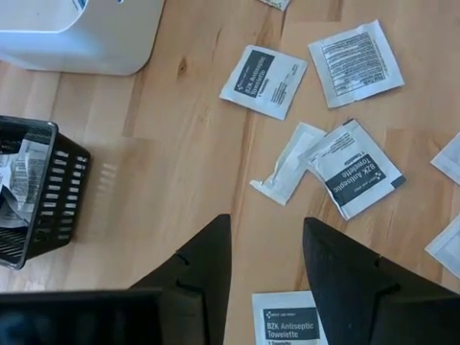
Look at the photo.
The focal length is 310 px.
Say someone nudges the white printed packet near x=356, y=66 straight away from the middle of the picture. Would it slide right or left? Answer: right
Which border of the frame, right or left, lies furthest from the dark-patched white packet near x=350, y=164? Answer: left
